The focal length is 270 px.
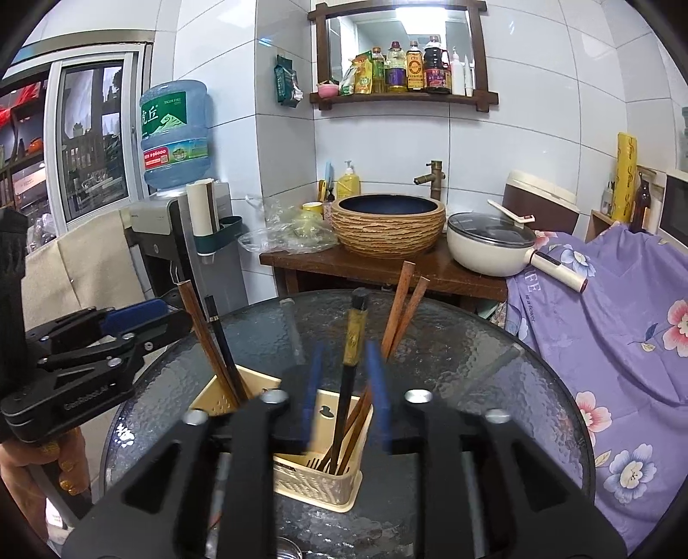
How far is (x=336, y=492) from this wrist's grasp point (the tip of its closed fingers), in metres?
0.15

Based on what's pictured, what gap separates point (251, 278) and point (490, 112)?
3.923 ft

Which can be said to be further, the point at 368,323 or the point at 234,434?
the point at 368,323

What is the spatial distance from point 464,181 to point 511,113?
14.65 inches

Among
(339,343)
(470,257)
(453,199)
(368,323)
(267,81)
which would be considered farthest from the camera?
(453,199)

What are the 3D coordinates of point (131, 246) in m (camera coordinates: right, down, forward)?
(-0.856, -0.126, 0.814)

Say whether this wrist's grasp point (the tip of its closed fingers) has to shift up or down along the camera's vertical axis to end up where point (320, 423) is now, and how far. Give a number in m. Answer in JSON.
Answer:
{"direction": "down", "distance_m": 0.101}

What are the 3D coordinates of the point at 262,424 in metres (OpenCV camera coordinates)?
(-0.024, 0.043, 0.066)

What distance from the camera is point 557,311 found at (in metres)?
0.52

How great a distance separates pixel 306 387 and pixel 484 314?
74.3 centimetres

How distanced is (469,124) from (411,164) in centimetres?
30.7

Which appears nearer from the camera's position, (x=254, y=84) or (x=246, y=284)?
(x=254, y=84)

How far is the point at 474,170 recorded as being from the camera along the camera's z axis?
0.91 meters

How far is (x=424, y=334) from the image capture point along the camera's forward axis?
1.635 feet

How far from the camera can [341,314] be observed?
1.876 ft

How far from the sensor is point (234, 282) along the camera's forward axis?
1029 mm

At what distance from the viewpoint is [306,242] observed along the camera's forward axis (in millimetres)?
891

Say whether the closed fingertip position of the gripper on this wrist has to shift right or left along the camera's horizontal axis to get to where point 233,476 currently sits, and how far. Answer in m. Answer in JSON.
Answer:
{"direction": "left", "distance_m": 0.028}

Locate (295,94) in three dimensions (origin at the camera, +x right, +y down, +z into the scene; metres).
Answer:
(-0.174, -0.666, 0.786)

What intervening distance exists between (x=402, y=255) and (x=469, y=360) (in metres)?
0.42

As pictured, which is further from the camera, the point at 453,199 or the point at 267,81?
the point at 453,199

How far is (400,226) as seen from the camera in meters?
0.71

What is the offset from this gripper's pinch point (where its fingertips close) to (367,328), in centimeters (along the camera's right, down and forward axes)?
(4.7, 6.6, 39.5)

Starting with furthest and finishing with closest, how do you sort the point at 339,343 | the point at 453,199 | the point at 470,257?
the point at 453,199
the point at 470,257
the point at 339,343

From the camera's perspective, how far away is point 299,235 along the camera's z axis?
0.91 m

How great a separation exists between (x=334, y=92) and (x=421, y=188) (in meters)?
0.54

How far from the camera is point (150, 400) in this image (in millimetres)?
334
